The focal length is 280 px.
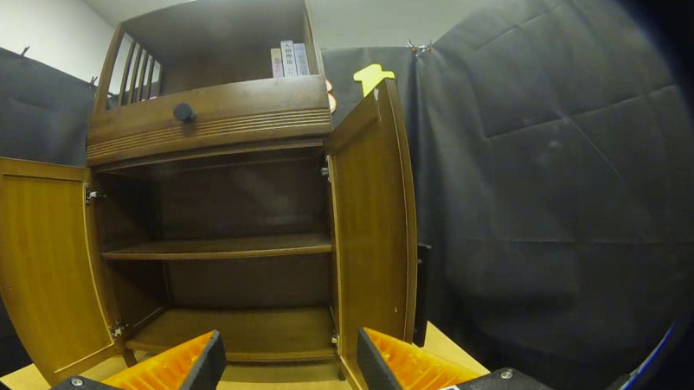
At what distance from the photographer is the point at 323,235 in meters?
0.663

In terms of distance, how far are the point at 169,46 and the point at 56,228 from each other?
785 mm

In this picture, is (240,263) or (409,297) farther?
(240,263)

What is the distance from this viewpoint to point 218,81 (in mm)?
827

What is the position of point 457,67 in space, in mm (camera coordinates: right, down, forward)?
(494, -601, 1000)

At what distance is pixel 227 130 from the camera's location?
1.634ft

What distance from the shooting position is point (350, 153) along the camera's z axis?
1.353 feet

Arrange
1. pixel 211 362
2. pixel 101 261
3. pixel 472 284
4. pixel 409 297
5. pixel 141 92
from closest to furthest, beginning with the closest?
1. pixel 211 362
2. pixel 409 297
3. pixel 101 261
4. pixel 141 92
5. pixel 472 284

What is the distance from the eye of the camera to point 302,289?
86.4 centimetres

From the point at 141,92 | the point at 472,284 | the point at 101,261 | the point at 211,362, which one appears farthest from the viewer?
the point at 472,284

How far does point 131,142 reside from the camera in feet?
1.494

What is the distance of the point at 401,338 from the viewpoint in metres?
0.253

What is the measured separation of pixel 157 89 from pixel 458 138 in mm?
1168

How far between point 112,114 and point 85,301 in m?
0.505

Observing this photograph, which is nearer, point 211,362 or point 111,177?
point 211,362

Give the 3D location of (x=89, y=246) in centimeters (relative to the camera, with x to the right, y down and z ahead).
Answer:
(-56.3, 12.5, 40.8)

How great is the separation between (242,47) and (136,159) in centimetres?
63.9

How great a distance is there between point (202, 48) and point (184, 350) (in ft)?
3.455

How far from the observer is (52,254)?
291 mm

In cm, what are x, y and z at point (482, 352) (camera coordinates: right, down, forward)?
(52.7, 61.1, 76.2)

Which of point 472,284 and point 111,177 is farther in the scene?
point 472,284

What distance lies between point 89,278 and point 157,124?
43.6cm

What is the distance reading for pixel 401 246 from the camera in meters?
0.269
